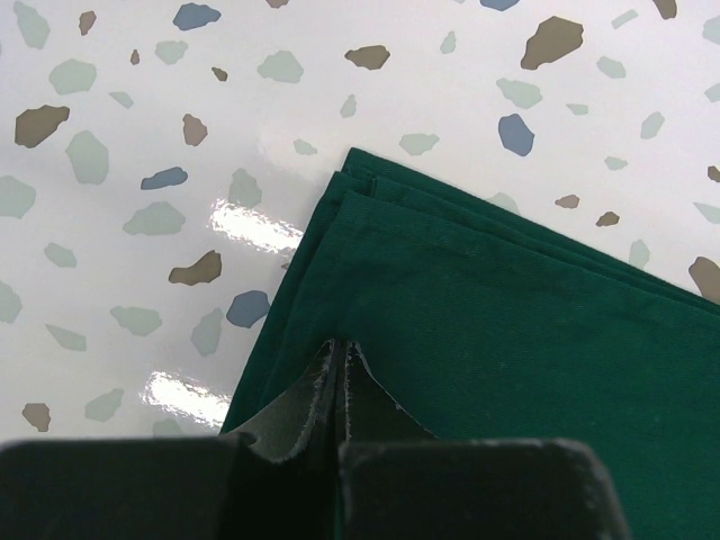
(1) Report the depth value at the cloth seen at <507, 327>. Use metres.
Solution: ~0.157 m
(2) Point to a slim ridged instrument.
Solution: no slim ridged instrument visible
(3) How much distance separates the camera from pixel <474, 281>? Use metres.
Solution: ~0.157 m
